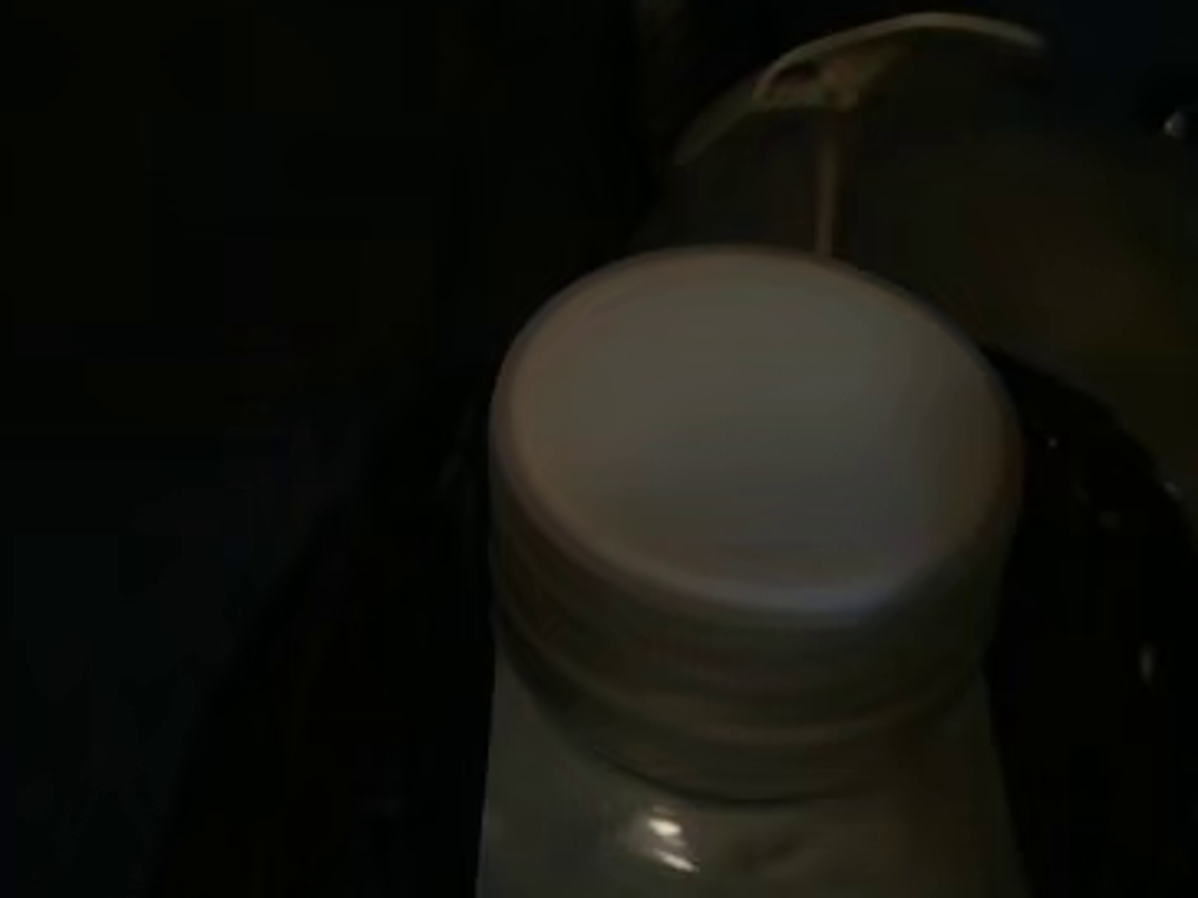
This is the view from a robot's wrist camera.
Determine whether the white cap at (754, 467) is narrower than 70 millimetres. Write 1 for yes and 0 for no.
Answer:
1
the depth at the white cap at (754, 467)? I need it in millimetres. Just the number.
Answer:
85
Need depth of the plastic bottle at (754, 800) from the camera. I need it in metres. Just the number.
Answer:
0.086
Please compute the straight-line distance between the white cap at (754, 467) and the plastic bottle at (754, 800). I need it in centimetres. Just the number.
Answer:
2.2
